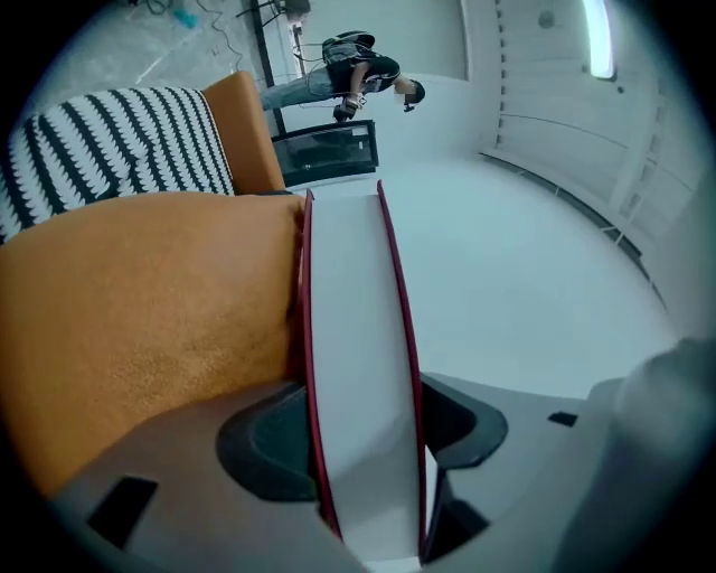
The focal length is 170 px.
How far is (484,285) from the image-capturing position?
36.6 centimetres

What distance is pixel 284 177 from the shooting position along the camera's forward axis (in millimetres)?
956

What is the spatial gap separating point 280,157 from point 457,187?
1135 millimetres

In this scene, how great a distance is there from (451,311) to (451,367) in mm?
121

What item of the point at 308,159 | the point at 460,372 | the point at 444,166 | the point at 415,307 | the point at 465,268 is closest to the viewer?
the point at 460,372

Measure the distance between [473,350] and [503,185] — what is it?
1.281m

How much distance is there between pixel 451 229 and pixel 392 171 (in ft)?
2.773

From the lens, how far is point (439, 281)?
0.393 meters

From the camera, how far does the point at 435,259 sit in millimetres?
447

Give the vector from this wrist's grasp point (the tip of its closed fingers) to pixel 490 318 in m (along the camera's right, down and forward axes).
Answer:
(0.276, 0.012, 0.200)

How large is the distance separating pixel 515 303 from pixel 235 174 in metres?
0.957

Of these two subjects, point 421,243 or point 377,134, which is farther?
point 377,134

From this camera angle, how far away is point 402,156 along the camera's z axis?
1439 millimetres

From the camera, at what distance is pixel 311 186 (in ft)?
3.354

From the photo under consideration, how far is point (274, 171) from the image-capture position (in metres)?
0.522

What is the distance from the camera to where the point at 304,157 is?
0.919m

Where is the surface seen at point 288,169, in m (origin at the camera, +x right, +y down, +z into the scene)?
(-0.471, -0.786, 0.934)

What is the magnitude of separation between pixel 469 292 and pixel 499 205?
2.185 ft

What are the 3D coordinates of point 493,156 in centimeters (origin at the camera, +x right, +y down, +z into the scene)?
(168.2, -165.7, 144.9)

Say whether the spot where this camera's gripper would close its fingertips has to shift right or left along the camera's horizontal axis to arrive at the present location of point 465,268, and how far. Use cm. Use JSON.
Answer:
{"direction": "right", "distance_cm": 28.0}

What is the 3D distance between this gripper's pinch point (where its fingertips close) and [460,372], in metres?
0.243

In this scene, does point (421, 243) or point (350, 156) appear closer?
point (421, 243)

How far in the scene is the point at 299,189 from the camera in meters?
1.016

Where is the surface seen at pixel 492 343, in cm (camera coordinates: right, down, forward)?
(26.4, 10.9, 27.6)

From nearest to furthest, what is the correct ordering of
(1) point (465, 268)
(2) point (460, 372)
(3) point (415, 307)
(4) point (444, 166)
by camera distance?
(2) point (460, 372), (3) point (415, 307), (1) point (465, 268), (4) point (444, 166)

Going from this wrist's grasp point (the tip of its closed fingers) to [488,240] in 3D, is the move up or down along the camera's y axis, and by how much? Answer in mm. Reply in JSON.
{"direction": "up", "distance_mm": 217}

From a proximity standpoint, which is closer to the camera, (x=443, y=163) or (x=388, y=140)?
(x=443, y=163)
